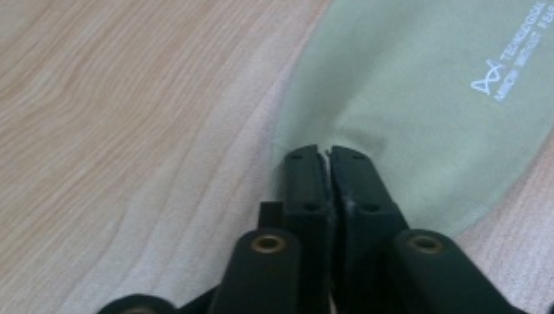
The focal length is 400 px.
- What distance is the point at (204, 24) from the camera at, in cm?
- 14.6 centimetres
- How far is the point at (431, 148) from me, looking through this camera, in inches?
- 3.8 inches
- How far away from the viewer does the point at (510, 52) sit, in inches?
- 4.7 inches
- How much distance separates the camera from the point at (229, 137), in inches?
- 4.9 inches
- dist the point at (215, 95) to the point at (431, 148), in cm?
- 7.0 centimetres
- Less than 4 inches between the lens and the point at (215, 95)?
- no
